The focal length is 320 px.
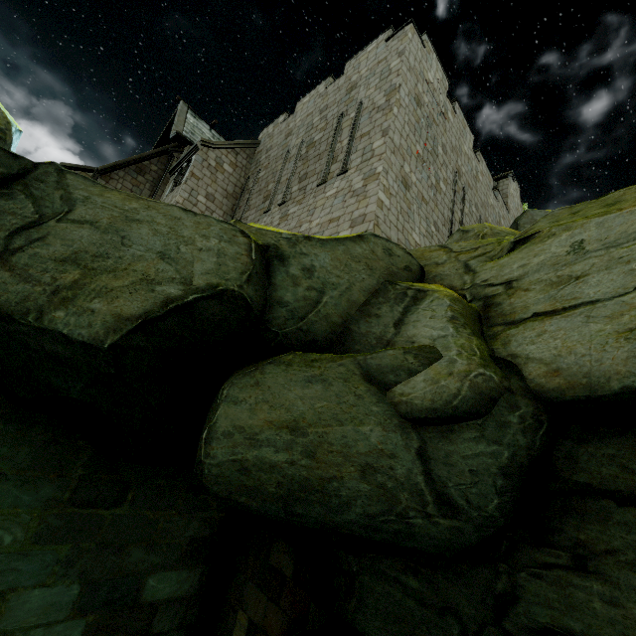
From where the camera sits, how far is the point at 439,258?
5199 mm

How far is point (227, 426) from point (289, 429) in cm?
65

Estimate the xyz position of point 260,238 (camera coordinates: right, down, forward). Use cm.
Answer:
(-74, -104, 413)

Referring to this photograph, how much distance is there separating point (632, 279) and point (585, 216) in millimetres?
1225

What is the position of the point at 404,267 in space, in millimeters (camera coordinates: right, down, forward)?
(1283, -740, 4691)

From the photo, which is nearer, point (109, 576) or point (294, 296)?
point (294, 296)

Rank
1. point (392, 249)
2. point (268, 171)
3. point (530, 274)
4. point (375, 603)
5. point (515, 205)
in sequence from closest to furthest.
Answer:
1. point (375, 603)
2. point (530, 274)
3. point (392, 249)
4. point (268, 171)
5. point (515, 205)

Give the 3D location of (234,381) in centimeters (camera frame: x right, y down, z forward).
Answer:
(-95, 72, 362)

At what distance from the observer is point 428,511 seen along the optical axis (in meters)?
3.07

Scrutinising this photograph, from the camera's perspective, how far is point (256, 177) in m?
16.3

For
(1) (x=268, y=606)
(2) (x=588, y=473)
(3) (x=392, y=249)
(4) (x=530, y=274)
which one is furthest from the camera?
(1) (x=268, y=606)

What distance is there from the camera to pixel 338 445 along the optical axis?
321cm

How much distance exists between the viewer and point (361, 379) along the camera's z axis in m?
3.69

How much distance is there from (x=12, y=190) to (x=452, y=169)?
1452cm

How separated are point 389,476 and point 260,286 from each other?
8.18ft

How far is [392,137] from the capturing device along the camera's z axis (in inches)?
392

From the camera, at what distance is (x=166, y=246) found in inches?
135

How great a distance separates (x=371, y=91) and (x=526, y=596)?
14000 millimetres

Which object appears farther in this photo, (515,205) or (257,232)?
(515,205)

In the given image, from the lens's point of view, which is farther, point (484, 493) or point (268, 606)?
point (268, 606)

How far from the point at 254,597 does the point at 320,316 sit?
4.99 m

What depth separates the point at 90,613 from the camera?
14.9 ft

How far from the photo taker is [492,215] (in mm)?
17562
